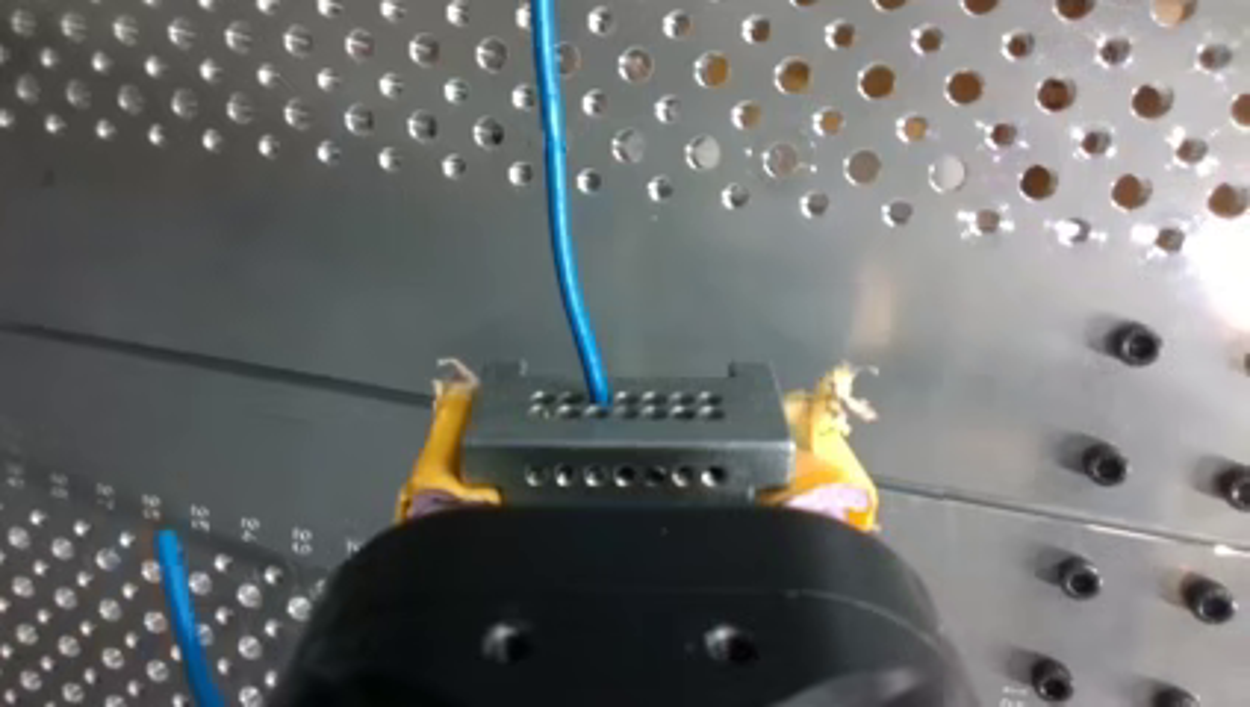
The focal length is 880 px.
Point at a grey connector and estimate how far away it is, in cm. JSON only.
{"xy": [650, 458], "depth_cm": 11.3}
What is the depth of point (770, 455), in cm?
11.3
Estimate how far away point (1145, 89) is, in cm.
20.0
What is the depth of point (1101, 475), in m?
0.22
